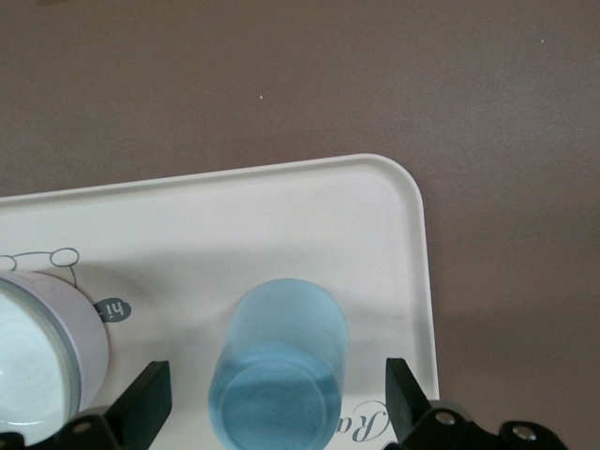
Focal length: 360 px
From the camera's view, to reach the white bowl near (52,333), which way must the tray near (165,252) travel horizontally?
left

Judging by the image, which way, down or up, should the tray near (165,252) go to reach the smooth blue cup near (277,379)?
down

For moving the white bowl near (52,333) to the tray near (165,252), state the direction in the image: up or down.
up

